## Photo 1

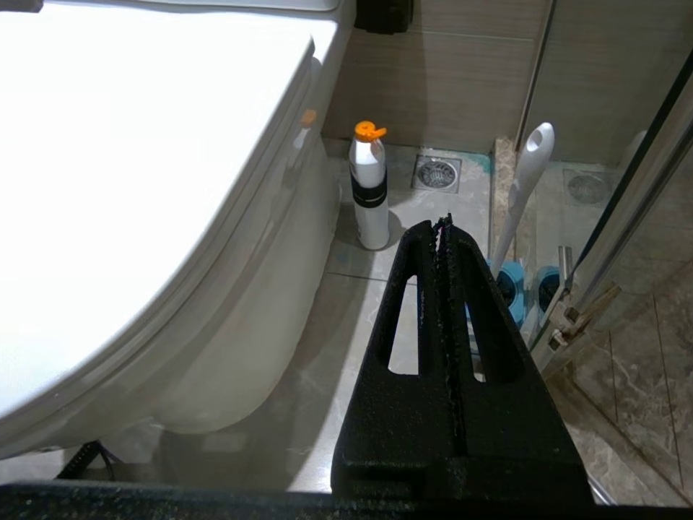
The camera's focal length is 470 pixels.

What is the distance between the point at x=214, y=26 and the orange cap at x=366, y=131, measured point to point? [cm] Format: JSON {"value_cm": 23.7}
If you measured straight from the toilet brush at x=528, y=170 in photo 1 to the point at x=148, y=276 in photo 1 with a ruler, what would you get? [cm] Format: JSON {"value_cm": 33.1}
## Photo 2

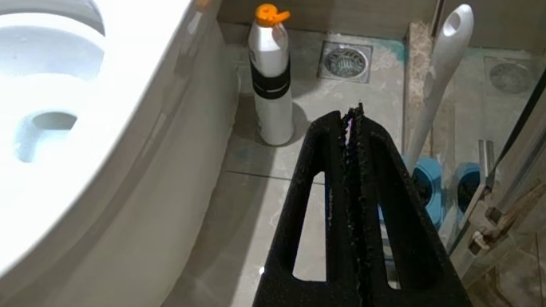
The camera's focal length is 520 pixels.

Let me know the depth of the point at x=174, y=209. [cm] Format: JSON {"value_cm": 70.3}
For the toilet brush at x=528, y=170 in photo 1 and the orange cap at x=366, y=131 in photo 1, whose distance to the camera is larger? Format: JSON {"value": "orange cap"}
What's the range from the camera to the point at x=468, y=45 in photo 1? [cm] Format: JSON {"value_cm": 78.7}
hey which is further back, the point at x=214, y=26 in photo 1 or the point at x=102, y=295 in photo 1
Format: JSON {"value": "point at x=214, y=26 in photo 1"}
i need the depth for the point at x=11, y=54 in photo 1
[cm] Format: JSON {"value_cm": 55.8}
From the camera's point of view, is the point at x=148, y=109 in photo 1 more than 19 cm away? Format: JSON {"value": true}
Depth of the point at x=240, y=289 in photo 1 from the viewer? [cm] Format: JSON {"value_cm": 45.9}
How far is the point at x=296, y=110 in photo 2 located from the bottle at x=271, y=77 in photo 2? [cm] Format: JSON {"value_cm": 18.0}
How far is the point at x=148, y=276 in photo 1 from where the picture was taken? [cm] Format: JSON {"value_cm": 35.6}
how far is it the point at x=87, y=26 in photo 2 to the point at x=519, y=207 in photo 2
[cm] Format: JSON {"value_cm": 48.6}
